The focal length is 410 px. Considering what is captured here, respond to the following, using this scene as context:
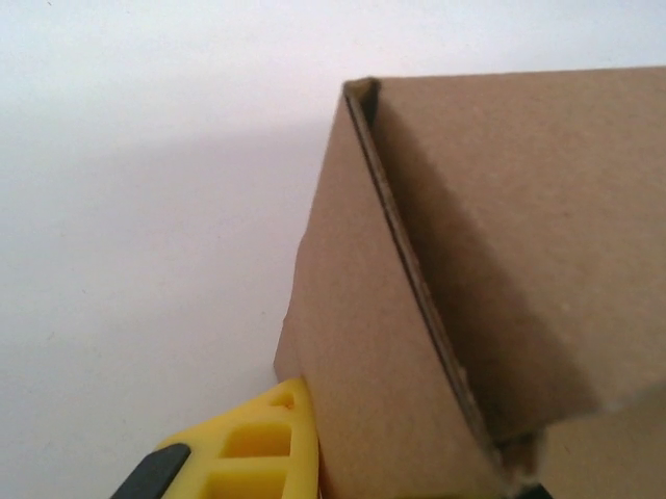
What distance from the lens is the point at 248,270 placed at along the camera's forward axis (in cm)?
13.9

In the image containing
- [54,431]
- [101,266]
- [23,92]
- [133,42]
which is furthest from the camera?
[133,42]

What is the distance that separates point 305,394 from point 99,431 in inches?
2.63

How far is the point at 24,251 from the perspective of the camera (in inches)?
4.95

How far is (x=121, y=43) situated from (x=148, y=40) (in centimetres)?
1.1

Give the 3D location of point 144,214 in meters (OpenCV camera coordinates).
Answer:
(-0.064, -0.012, 0.140)

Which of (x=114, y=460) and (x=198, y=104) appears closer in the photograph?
(x=114, y=460)

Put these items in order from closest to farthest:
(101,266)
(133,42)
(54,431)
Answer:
(54,431) → (101,266) → (133,42)

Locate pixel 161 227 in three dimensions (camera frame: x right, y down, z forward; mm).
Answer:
(-58, -8, 140)

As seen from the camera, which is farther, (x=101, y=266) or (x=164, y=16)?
(x=164, y=16)

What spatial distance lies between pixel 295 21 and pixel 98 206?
5.49 inches

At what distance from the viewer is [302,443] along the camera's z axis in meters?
0.066

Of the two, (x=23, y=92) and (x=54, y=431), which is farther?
(x=23, y=92)

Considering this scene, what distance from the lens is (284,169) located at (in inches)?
6.41

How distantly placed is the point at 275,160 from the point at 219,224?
0.037 metres

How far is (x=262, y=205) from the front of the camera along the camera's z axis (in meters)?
0.153

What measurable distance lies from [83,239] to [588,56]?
0.995ft

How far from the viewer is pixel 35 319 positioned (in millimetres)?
117

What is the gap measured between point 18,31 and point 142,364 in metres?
0.150

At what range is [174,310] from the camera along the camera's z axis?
0.128m

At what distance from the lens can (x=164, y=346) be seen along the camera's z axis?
0.400 ft

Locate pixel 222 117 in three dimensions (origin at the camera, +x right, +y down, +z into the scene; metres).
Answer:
(-0.044, -0.054, 0.168)

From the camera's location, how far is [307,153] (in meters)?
0.170
